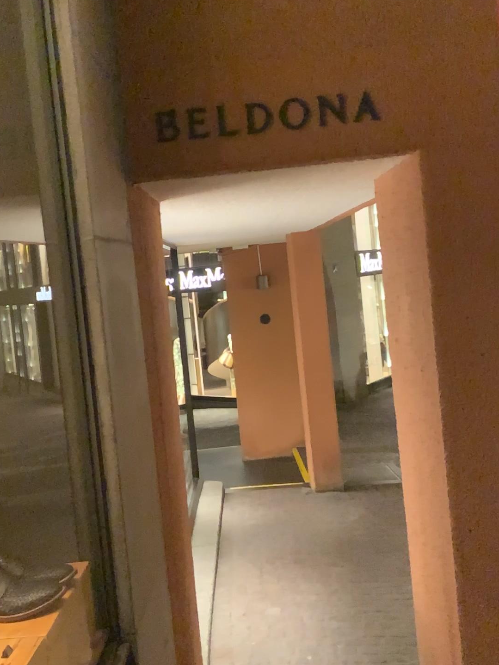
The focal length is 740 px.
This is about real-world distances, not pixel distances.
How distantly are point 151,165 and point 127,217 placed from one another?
186mm

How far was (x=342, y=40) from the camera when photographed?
2.28 m

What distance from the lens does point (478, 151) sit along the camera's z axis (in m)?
2.32

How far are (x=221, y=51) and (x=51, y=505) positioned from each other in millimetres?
1437

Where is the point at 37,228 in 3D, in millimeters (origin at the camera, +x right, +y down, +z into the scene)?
(-522, -257, 1793)

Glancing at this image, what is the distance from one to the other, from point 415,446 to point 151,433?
0.90 m

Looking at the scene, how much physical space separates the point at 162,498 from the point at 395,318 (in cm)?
109

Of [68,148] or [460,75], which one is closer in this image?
[68,148]

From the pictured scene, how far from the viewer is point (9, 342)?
1810mm

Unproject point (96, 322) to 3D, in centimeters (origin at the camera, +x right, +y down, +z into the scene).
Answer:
(-39, -3, 185)

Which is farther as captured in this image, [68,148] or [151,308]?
[151,308]

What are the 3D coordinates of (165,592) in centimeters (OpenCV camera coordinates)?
(-28, 88, 255)

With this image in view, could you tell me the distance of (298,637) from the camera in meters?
3.84

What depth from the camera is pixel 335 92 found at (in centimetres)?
230

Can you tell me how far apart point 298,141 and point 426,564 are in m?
1.46

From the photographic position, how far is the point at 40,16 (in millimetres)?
1739

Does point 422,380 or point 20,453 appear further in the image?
point 422,380

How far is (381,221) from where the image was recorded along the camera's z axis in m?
2.88

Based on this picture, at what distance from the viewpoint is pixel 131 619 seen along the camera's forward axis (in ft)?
6.24

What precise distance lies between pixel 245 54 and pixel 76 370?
1145 millimetres

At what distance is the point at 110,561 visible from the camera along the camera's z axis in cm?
189
